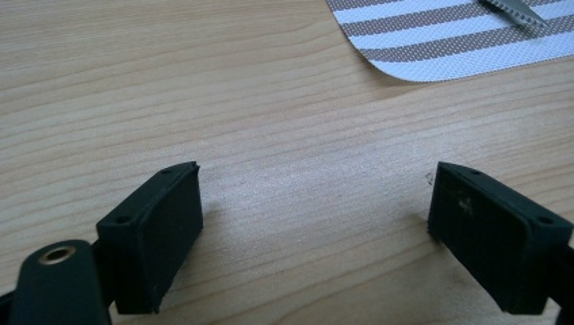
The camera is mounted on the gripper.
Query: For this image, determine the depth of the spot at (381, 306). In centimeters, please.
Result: ~9.0 centimeters.
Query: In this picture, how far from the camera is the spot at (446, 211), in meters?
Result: ~0.085 meters.
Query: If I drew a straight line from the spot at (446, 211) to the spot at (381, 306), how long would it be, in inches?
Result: ~1.4 inches.
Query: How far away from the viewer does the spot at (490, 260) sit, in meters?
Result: ~0.071 meters.
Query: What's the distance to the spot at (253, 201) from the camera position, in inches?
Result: ~4.2 inches.
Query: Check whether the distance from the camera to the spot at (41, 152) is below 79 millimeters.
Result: No.
